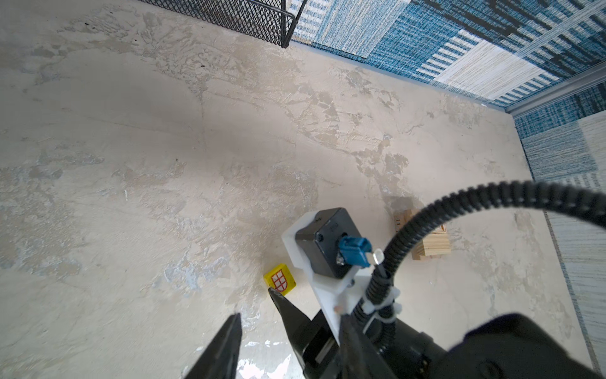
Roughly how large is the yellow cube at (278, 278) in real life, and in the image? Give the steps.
Real size ~ 3.2 cm
Edges: (272, 269), (288, 292)
Size in the image = sqrt((288 - 272)**2 + (292 - 269)**2) = 28 px
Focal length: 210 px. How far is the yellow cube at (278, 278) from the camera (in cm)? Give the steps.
Depth = focal length * real size / size in the image = 210 * 3.2 / 28 = 24.0 cm
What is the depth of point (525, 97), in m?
0.618
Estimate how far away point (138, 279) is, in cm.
22.3
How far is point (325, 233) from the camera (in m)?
0.126
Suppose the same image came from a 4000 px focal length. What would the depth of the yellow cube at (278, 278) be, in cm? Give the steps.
Depth = focal length * real size / size in the image = 4000 * 3.2 / 28 = 457.1 cm
